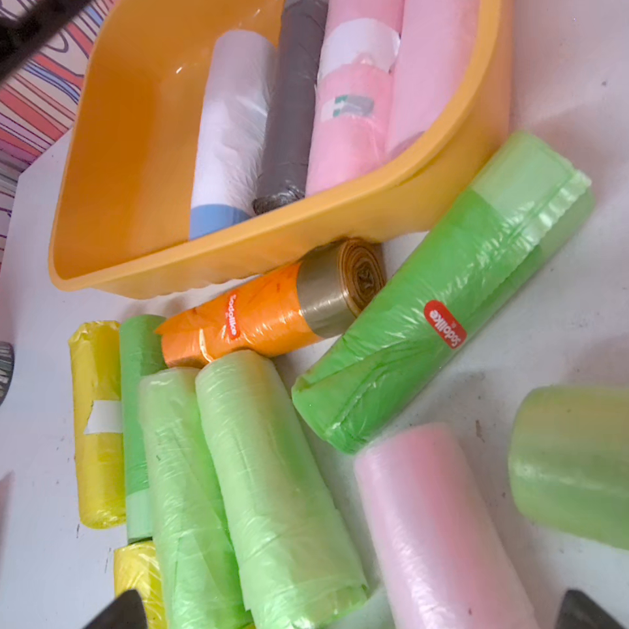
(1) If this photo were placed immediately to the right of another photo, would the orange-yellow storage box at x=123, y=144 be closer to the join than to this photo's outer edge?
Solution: yes
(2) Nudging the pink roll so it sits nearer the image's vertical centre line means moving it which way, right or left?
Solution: left
